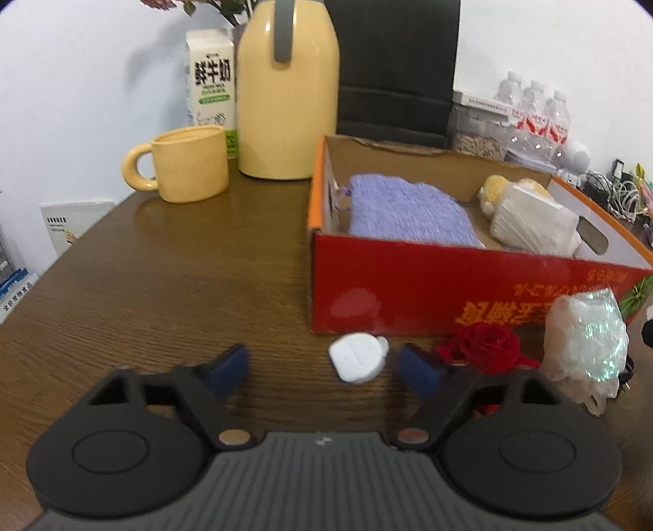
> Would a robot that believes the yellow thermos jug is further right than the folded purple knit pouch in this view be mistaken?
Yes.
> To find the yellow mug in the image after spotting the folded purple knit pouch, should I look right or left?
Left.
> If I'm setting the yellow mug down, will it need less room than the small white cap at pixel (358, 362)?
No.
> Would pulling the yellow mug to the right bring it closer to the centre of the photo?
Yes.
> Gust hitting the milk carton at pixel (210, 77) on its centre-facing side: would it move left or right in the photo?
Left.
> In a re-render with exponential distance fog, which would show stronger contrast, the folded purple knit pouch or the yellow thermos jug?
The folded purple knit pouch.
